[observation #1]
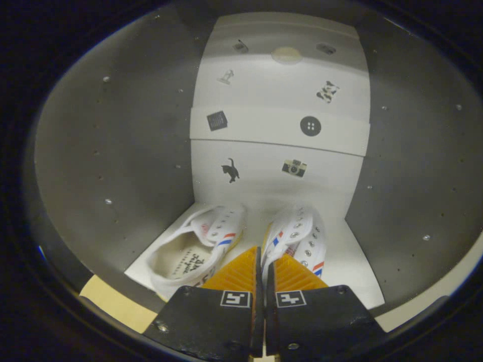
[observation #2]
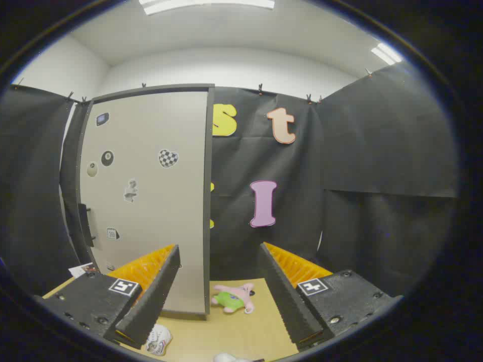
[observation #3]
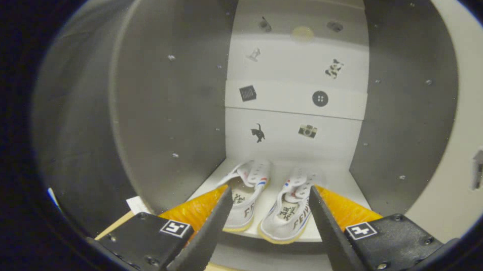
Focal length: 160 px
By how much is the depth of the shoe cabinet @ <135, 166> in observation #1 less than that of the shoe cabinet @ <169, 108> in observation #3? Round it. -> 0.04 m
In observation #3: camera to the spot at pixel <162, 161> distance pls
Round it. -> 0.22 m
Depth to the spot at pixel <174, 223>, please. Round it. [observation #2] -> 0.37 m
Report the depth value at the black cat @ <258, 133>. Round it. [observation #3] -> 0.43 m
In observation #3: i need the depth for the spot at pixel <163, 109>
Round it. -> 0.21 m
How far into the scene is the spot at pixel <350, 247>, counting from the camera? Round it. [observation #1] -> 0.23 m
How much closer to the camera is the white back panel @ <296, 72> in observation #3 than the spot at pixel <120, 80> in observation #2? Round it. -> 0.55 m
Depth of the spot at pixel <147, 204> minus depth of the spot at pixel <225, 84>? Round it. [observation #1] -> -0.05 m
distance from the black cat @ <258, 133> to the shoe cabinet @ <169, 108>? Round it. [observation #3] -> 0.26 m
